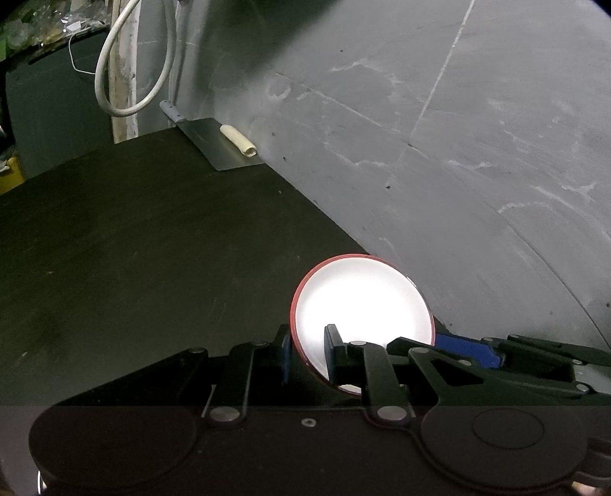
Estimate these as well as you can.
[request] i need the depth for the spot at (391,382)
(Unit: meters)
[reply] 0.074 m.
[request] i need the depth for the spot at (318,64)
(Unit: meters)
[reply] 0.281 m.
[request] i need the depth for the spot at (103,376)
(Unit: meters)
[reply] 0.181 m.
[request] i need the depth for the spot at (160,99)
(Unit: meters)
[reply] 0.555 m.
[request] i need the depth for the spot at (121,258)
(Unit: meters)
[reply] 0.257 m.
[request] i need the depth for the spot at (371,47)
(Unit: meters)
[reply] 0.228 m.
